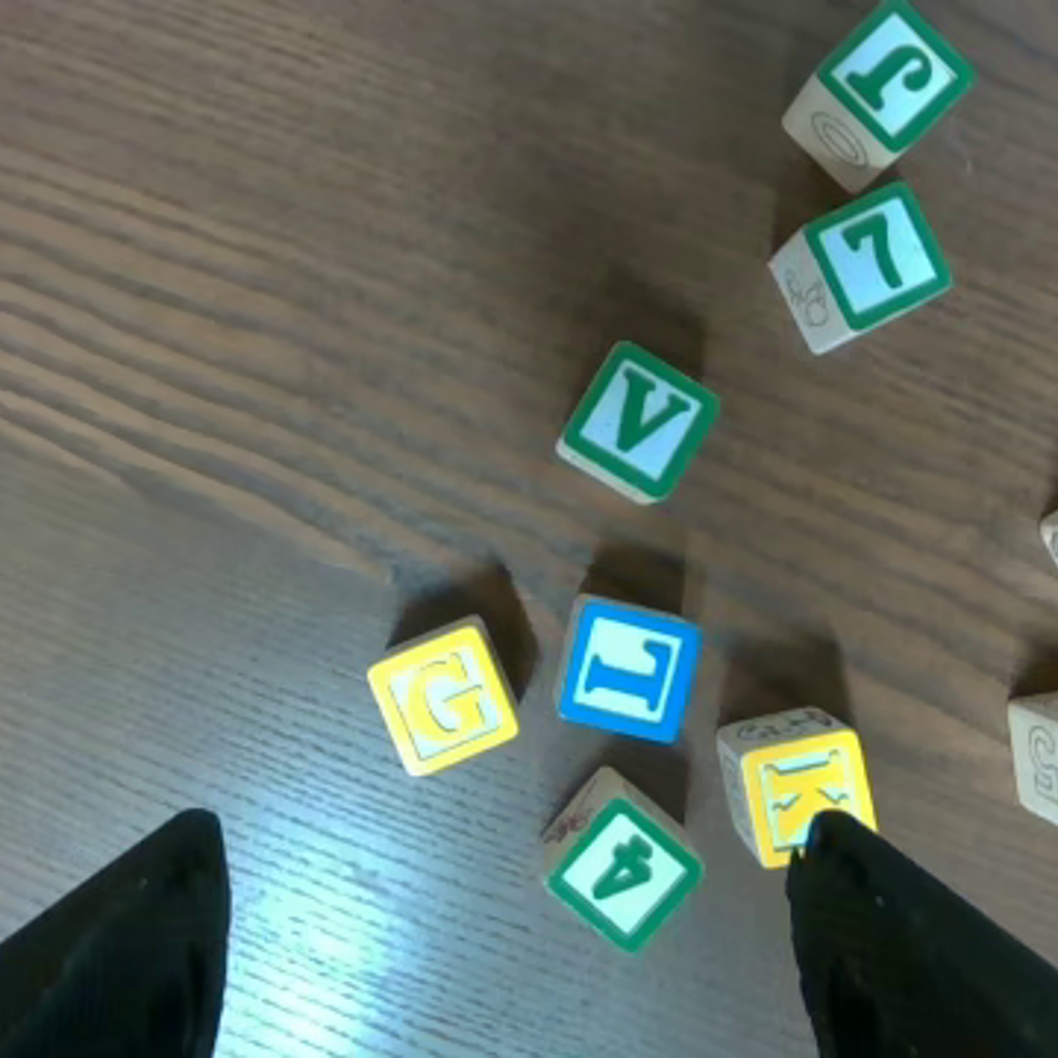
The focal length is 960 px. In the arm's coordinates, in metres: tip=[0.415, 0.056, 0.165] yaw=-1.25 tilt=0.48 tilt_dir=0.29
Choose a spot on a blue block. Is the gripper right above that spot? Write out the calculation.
Blue block: pixel (630, 662)
Where the gripper would land: (489, 682)
Gap right in the image ≈ 0.034 m
Gap up in the image ≈ 0.005 m
Image right, in the arm's axes = (cos(yaw), sin(yaw)) = (cos(-1.25), sin(-1.25)) = (0.315, -0.949)
Image up, in the arm's axes = (-sin(yaw), cos(yaw)) = (0.949, 0.315)
Move = gap right × image right + gap up × image up = 0.034 × (0.315, -0.949) + 0.005 × (0.949, 0.315) = (0.015, -0.031) m
Goal = tip + move = (0.415, 0.056) + (0.015, -0.031) = (0.430, 0.025) m
Length of the move = √(0.015² + (-0.031)²) = 0.034 m
Lined up (within 0.02 m)? 0.034 ≥ 0.02, so no
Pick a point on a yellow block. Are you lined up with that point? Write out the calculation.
Yellow block: pixel (442, 689)
Where the gripper would land: (489, 682)
Gap right in the image ≈ -0.012 m
Gap up in the image ≈ -0.001 m
Image right, in the arm's axes = (cos(yaw), sin(yaw)) = (cos(-1.25), sin(-1.25)) = (0.315, -0.949)
Image up, in the arm's axes = (-sin(yaw), cos(yaw)) = (0.949, 0.315)
Move = gap right × image right + gap up × image up = -0.012 × (0.315, -0.949) + (-0.001) × (0.949, 0.315) = (-0.005, 0.011) m
Goal = tip + move = (0.415, 0.056) + (-0.005, 0.011) = (0.410, 0.067) m
Length of the move = √((-0.005)² + 0.011²) = 0.012 m
Lined up (within 0.02 m)? 0.012 < 0.02, so yes
